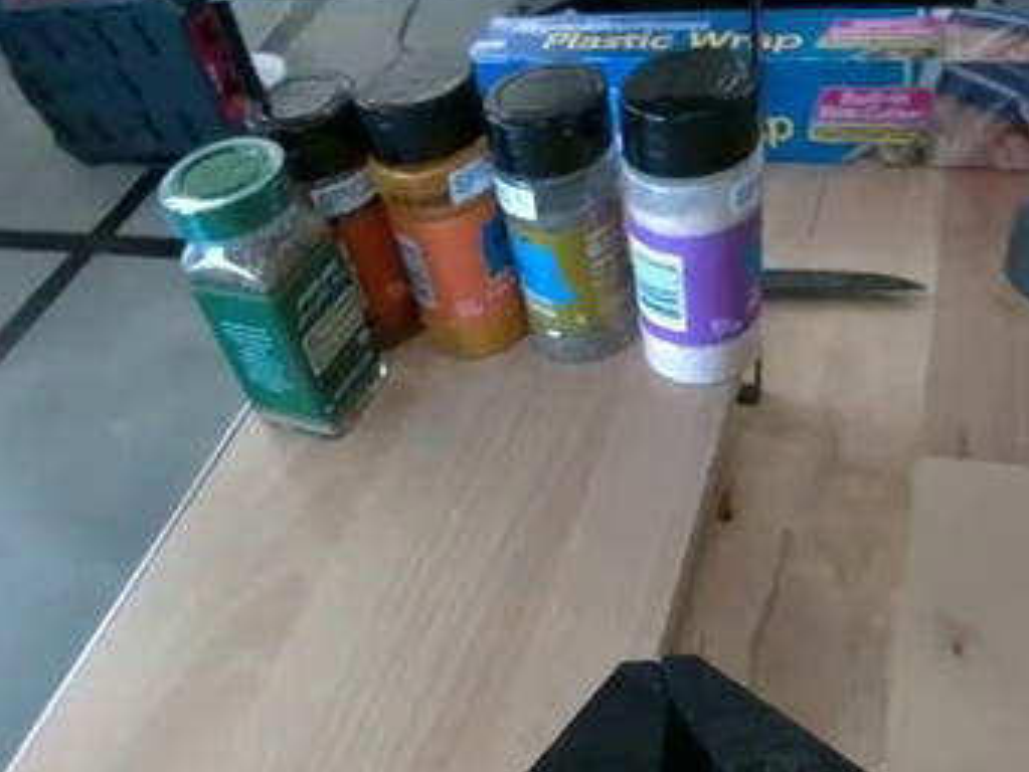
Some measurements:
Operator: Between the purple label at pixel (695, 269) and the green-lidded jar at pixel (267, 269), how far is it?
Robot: About 0.146 m.
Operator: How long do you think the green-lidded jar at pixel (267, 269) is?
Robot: About 0.111 m.
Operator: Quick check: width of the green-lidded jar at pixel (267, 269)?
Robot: About 0.052 m.
